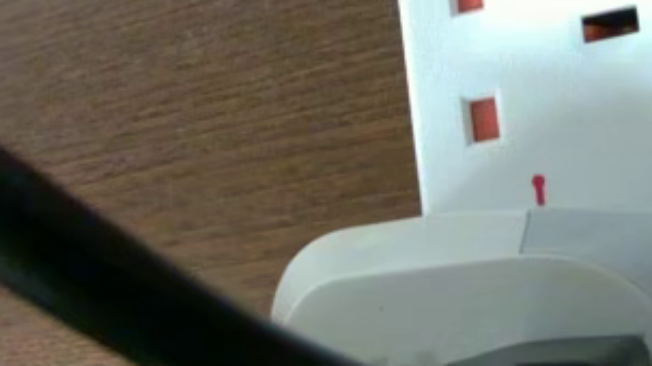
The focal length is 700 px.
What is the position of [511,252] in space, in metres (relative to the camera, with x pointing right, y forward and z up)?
(0.023, 0.084, -0.009)

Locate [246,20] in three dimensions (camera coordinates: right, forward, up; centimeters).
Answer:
(-1.9, 18.3, 4.0)

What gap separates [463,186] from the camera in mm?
123

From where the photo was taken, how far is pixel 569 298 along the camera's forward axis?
78mm

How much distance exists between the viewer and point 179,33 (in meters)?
0.193

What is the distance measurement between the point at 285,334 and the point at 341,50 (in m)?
0.143

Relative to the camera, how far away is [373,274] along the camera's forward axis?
0.307 ft

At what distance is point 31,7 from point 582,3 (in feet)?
0.533

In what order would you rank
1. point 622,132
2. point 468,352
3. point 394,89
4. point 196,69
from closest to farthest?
1. point 468,352
2. point 622,132
3. point 394,89
4. point 196,69

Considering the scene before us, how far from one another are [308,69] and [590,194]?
83 millimetres

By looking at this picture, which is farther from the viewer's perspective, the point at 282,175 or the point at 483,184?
the point at 282,175

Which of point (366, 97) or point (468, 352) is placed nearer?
point (468, 352)

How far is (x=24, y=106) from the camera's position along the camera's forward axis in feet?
0.706

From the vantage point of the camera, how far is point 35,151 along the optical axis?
212 millimetres

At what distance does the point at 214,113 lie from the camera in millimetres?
185

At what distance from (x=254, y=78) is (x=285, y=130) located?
0.052 ft

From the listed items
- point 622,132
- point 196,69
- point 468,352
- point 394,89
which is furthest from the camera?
point 196,69

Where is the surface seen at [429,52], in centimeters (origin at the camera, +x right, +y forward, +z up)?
(1.9, 12.9, 2.4)

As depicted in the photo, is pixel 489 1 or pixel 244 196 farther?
pixel 244 196

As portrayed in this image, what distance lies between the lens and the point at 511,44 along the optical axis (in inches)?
4.79

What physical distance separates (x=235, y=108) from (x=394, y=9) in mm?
47

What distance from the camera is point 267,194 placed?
17.5 cm
